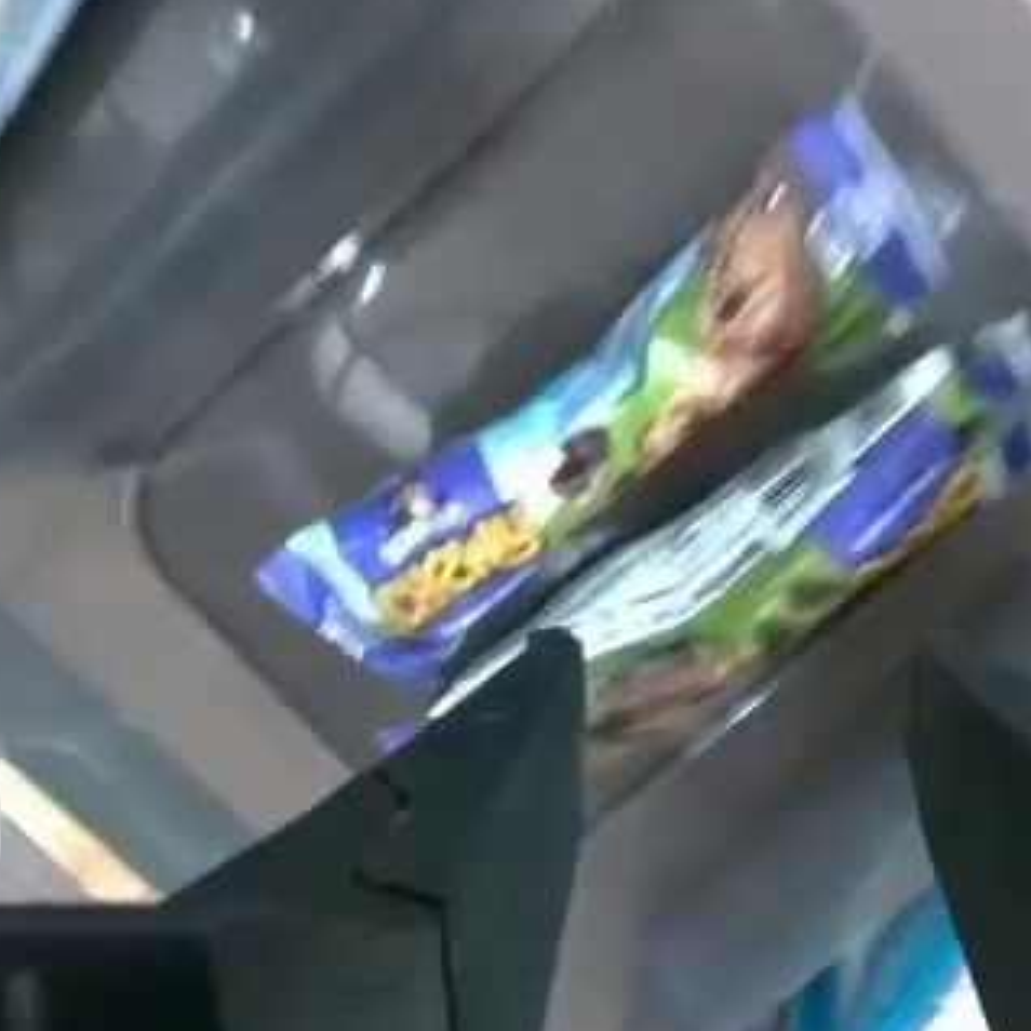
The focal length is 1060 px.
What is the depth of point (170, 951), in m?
0.03
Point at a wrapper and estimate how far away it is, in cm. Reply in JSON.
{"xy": [808, 267], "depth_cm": 18.5}
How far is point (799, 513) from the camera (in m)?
0.19
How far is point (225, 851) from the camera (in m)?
0.23
